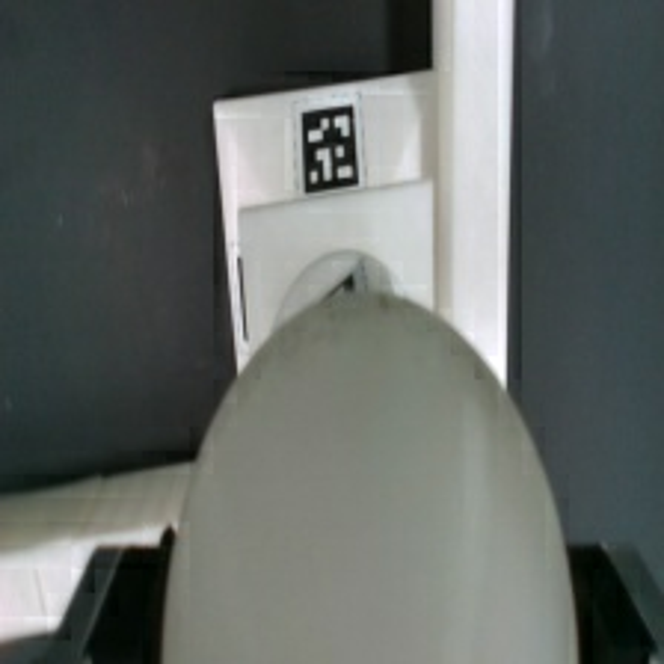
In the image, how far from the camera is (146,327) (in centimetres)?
20.3

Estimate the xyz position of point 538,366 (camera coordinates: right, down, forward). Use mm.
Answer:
(92, 10, 215)

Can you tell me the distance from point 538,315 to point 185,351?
0.16 metres

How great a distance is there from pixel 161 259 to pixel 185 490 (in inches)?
2.23

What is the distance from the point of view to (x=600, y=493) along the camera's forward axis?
0.23 meters

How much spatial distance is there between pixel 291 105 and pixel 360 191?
0.06m

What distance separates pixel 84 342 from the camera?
0.20 metres

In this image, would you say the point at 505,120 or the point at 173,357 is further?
the point at 173,357

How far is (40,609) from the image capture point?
18.6 centimetres

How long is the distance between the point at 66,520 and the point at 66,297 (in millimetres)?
52

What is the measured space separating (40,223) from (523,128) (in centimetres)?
20.2

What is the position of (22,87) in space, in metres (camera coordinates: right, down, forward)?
(-0.124, -0.053, 0.185)

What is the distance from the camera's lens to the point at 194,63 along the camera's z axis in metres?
0.19

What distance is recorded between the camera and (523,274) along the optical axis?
20.8cm

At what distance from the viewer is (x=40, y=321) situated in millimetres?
200

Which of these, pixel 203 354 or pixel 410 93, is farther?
pixel 203 354

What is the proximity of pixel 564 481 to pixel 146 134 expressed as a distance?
0.21 m

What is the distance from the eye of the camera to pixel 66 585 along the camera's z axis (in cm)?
18.5

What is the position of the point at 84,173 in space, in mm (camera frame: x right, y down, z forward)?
(-103, -35, 192)

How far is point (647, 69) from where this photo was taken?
197 mm
